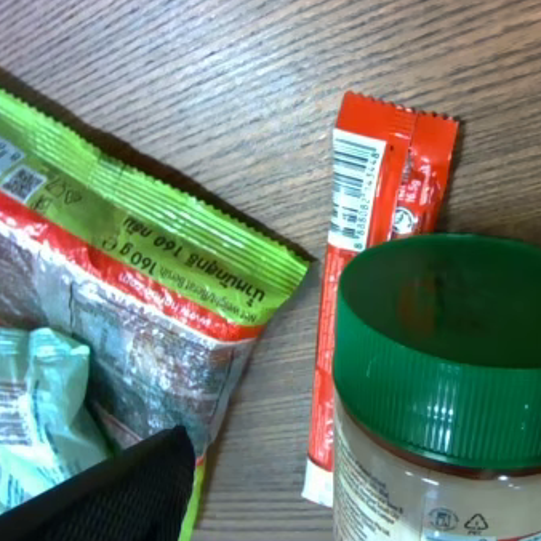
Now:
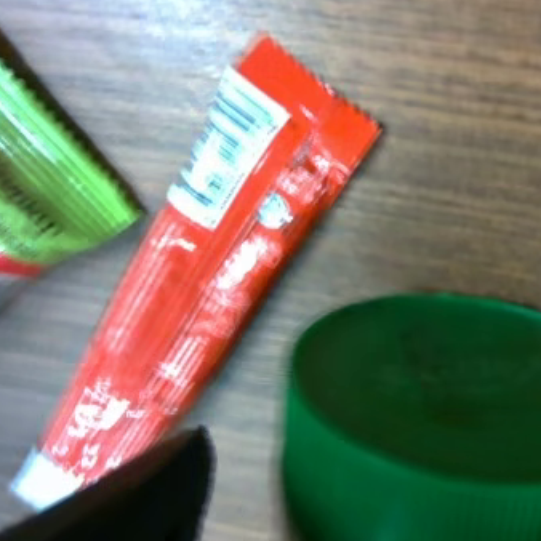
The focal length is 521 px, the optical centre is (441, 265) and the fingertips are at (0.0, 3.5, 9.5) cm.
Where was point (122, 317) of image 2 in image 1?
[326, 342]
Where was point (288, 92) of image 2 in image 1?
[379, 125]
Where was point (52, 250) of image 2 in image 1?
[263, 310]
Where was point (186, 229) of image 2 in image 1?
[346, 259]
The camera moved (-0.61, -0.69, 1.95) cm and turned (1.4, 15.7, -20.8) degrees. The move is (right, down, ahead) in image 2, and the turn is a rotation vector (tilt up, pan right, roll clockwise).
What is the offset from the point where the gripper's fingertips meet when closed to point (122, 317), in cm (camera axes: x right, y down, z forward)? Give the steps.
Match in image 1: (326, 342)
Lens distortion: small
With the camera's turn undone = (326, 342) rotated by (-1.4, -15.7, 20.8) degrees = (139, 285)
Disparity in y = 285 - 317 = -32 px
Pixels from centre = 285 - 265 = 20 px
Depth = (focal length * move down - pixels from centre * move ahead) / disparity = (521 * (-0.69) - 20 * 1.95) / (-32) = (-359.49 - 39) / (-32) = -398.49 / (-32) = 12.5 cm
Right of the camera = (x - centre x) * depth / focal length = (122 - 441) * 12.5 / 521 = -7.7 cm
Down from the camera = (y - centre y) * depth / focal length = (317 - 265) * 12.5 / 521 = 1.2 cm
Offset = (right, down, depth) - fingertips = (-7.7, 1.2, 12.5) - (0.0, 3.5, 9.5) = (-7.7, -2.3, 3.0) cm
Between the fingers? no
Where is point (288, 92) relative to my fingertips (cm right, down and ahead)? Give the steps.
Match in image 1: (379, 125)
Lens distortion: small
With the camera's turn undone = (379, 125) rotated by (-1.4, -15.7, 20.8) degrees = (286, 90)
Disparity in x = 286 - 288 = -2 px, too small to triangulate
Estimated depth ≈ 11.6 cm
Right of the camera = (x - centre x) * depth / focal length = (288 - 441) * 11.6 / 521 = -3.4 cm
Down from the camera = (y - centre y) * depth / focal length = (92 - 265) * 11.6 / 521 = -3.9 cm
Offset = (right, down, depth) - fingertips = (-3.4, -3.9, 11.6) - (0.0, 3.5, 9.5) = (-3.4, -7.4, 2.1) cm
Between the fingers? no
